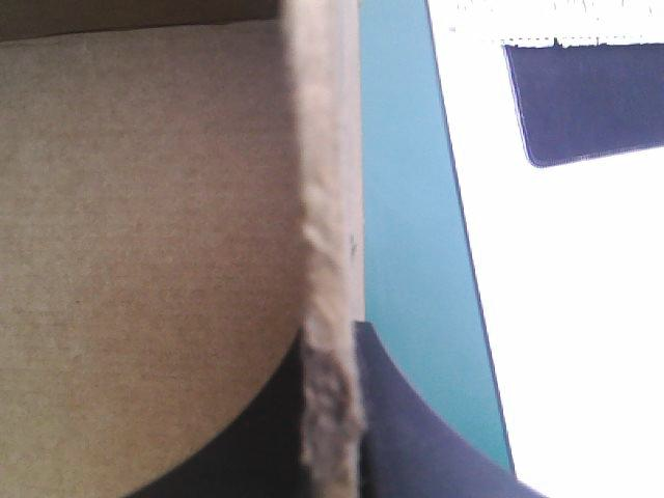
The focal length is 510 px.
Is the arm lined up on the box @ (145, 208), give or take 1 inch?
no

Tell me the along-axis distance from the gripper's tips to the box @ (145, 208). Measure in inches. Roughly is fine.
2

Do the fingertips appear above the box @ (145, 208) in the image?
no

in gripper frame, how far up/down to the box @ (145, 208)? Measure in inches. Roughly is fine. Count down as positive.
-1

